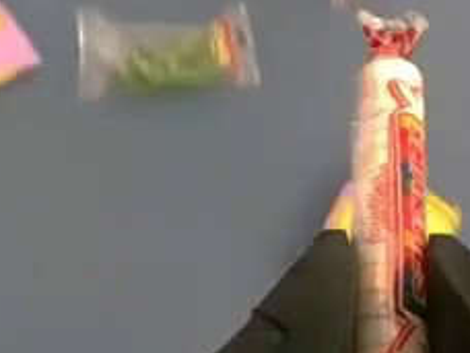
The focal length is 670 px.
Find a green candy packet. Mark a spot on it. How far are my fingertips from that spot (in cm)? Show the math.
Where the fingertips would meet: at (400, 255), depth: about 10.9 cm
Green candy packet: at (139, 56), depth: about 29.0 cm
Forward = object depth - fingertip depth = 29.0 - 10.9 = 18.1 cm
Right of the fingertips: about -9.6 cm
Down from the fingertips: about -5.5 cm
Distance = sqrt(forward^2 + right^2 + down^2) = sqrt(18.1^2 + (-9.6)^2 + (-5.5)^2) = 21.2 cm
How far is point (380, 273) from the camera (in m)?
0.097
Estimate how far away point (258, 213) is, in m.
0.287
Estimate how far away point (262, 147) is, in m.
0.299
